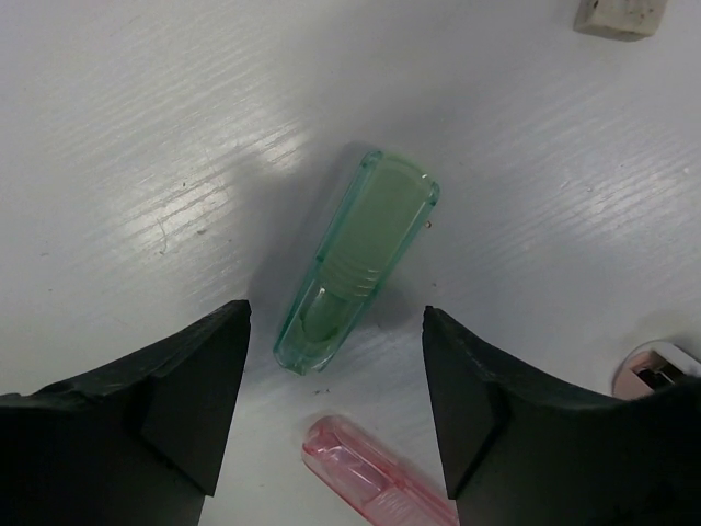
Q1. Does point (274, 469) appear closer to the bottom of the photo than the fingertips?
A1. Yes.

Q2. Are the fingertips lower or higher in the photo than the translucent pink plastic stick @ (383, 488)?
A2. The fingertips are higher in the photo.

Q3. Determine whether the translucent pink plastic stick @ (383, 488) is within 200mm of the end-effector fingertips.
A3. yes

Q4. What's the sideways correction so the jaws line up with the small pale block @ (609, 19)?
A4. The arm's lateral step to align the jaws with the small pale block @ (609, 19) is 81mm to the right.

